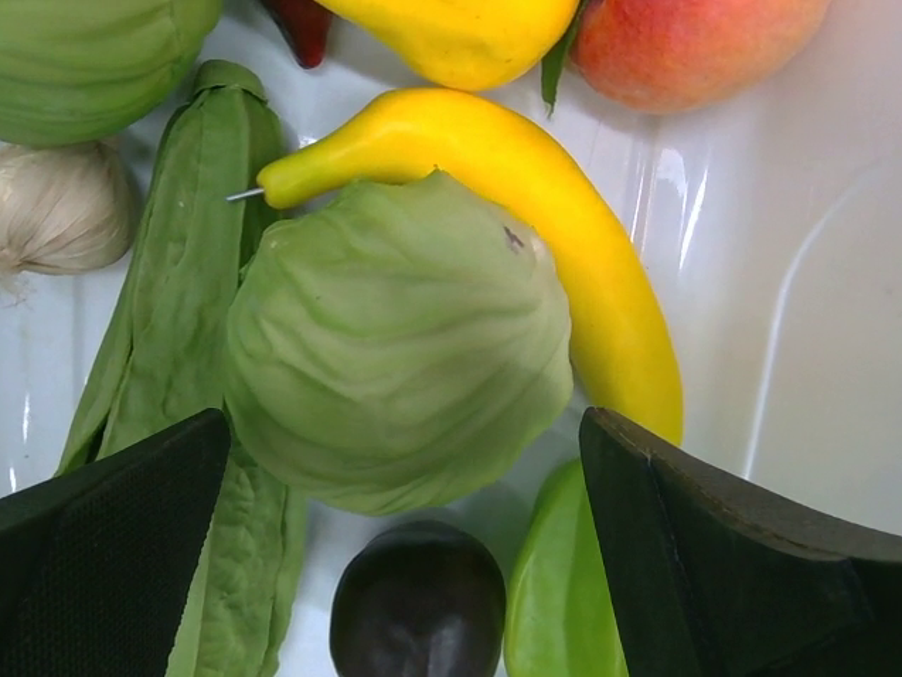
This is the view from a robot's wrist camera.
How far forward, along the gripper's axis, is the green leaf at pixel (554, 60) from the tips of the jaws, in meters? 0.106m
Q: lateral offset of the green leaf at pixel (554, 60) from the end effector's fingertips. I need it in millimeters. right 46mm
